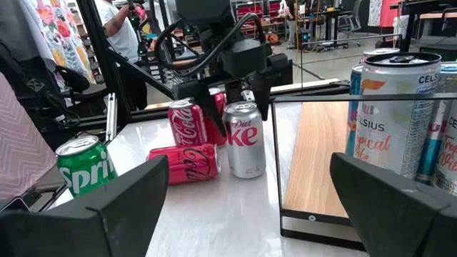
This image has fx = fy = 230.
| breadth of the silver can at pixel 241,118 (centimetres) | 5.8 |
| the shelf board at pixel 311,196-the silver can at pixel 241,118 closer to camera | shelf board |
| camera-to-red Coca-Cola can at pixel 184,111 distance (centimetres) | 42.2 |
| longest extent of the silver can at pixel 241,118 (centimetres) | 13.1 |
